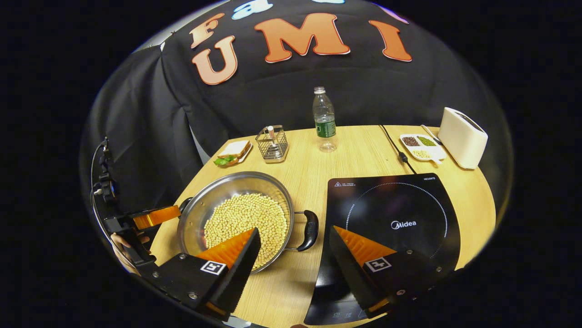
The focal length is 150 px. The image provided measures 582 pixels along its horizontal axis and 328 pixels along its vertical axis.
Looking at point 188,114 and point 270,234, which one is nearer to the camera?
point 270,234

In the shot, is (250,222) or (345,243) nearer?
(345,243)

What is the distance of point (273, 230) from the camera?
10.26 inches

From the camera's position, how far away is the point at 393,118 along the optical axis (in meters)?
0.521

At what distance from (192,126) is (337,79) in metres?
0.870

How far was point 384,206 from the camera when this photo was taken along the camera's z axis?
0.720 ft

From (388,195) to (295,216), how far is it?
20.2 centimetres

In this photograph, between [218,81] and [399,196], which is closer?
[399,196]

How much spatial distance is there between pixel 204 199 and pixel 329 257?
0.326m

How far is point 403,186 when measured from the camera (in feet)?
0.787

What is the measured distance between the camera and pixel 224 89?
59.3 centimetres

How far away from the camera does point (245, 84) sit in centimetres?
56.1

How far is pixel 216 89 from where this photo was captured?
0.596 meters

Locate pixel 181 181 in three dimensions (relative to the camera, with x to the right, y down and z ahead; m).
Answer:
(-0.732, 0.102, 0.754)

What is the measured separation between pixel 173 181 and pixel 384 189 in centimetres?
106.2

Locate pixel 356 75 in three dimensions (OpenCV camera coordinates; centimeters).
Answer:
(26.8, -42.9, 44.2)

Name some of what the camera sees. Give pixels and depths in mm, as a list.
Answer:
- cooktop (395, 200): 221 mm

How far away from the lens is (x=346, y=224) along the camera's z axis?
0.215 meters
